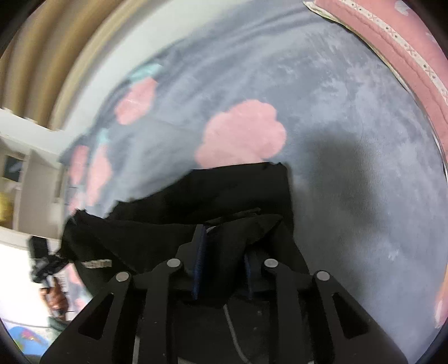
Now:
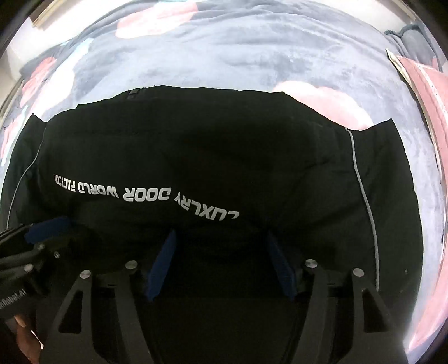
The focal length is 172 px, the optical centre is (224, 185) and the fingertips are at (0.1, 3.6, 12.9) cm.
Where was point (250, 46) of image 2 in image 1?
[188, 103]
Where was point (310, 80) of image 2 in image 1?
[223, 109]
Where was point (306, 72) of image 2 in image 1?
[221, 103]
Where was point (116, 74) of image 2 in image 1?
[131, 156]
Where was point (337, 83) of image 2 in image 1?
[243, 94]
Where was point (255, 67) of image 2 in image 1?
[192, 120]
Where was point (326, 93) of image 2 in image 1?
[233, 111]
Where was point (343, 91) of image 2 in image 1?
[247, 98]
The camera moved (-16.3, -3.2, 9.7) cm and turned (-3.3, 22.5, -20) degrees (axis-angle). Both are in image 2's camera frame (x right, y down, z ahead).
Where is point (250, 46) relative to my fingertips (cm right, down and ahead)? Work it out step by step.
Same point in image 1: (188, 103)
Lens distortion: too large to triangulate
Depth ~ 17.7 cm
Right of the camera ~ 3.6 cm
Down from the camera ~ -19.1 cm
Offset = (right, down, depth) - fingertips = (3.6, -19.1, 17.7) - (0.1, 3.6, 12.9) = (3.5, -22.7, 4.8) cm
Would closing now pinch that exact spot? no
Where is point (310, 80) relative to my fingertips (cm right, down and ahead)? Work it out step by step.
Same point in image 1: (223, 109)
Lens distortion: too large to triangulate
Depth ~ 15.8 cm
Right of the camera ~ 10.3 cm
Down from the camera ~ -12.5 cm
Offset = (right, down, depth) - fingertips = (10.3, -12.5, 15.8) - (0.1, 3.6, 12.9) = (10.2, -16.1, 2.9) cm
Would closing now pinch that exact spot? no
